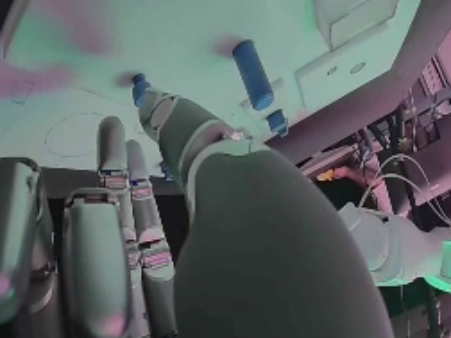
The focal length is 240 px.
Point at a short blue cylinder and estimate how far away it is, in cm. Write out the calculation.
Pixel: (260, 93)
Opposite edges: (241, 44), (265, 106)
Apparent span = sqrt((265 - 241)^2 + (106 - 44)^2) = 66 px
Real span ≈ 4.1 cm
Depth = focal length * real span / apparent span = 240 * 4.1 / 66 = 14.9 cm
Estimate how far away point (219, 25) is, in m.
0.144
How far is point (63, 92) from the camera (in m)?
0.143
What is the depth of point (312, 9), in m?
0.150
